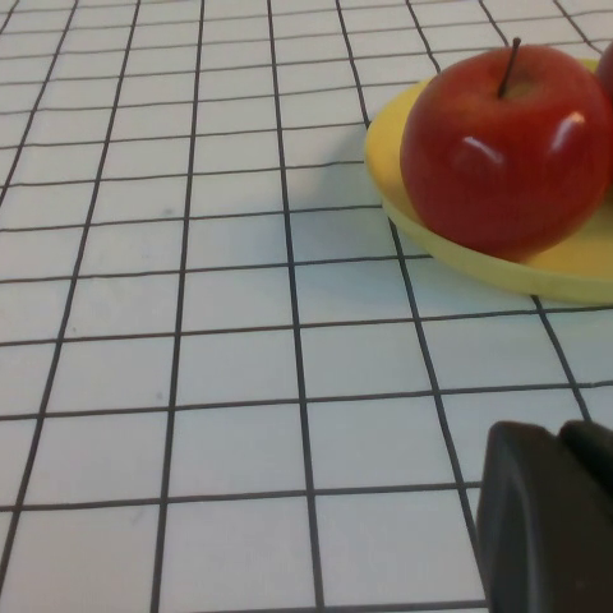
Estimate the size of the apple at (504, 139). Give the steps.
True size ~ 8.1 cm
Endpoints: (468, 57), (551, 244)
Size in the image = sqrt((551 - 468)**2 + (244 - 57)**2) = 205 px
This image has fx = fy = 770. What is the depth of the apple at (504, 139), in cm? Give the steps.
Distance from the camera = focal length * true size / size in the image = 770 * 8.1 / 205 = 30.4 cm
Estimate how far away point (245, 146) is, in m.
0.420
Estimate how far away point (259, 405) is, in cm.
28.3
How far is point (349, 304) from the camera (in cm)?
32.0
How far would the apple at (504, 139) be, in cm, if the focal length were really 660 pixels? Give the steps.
Distance from the camera = focal length * true size / size in the image = 660 * 8.1 / 205 = 26.1 cm
